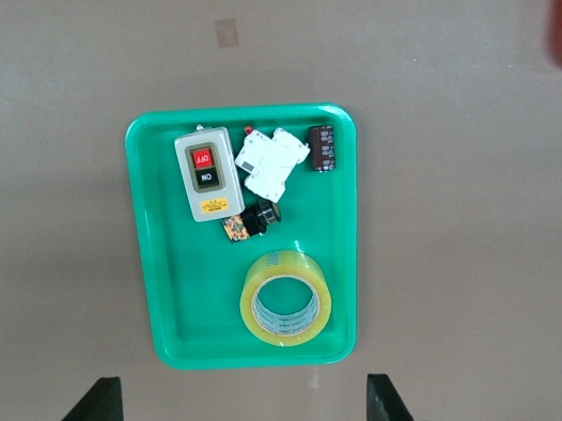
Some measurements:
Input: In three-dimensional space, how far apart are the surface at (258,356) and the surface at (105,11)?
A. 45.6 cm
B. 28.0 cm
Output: A.
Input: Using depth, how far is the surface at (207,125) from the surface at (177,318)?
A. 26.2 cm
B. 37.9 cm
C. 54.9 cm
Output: A.
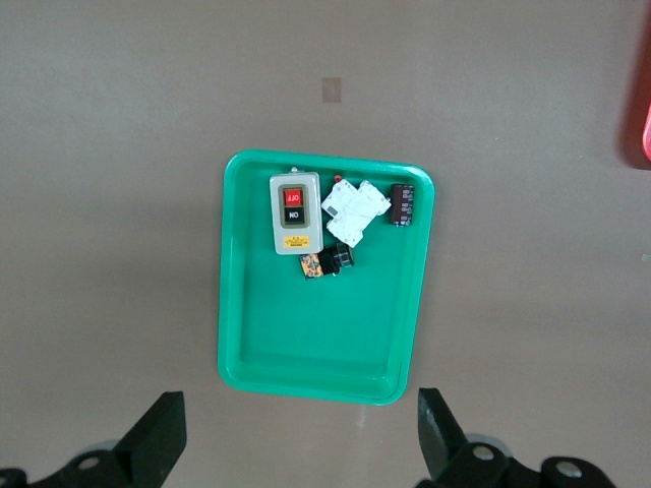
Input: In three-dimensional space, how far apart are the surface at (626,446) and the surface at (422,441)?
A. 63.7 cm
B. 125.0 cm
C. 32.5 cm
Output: A.
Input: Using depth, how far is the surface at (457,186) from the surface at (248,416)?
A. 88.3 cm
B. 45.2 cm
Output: B.
